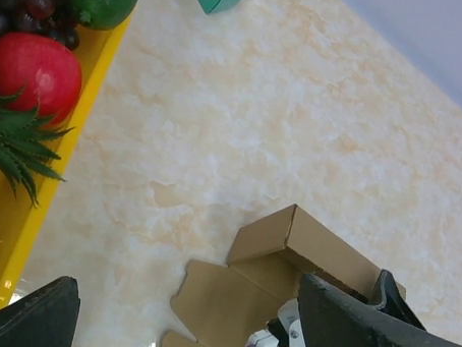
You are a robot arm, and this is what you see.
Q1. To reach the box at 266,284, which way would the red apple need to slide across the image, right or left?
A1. right

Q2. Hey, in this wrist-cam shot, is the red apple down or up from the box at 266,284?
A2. up

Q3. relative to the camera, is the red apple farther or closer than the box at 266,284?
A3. closer

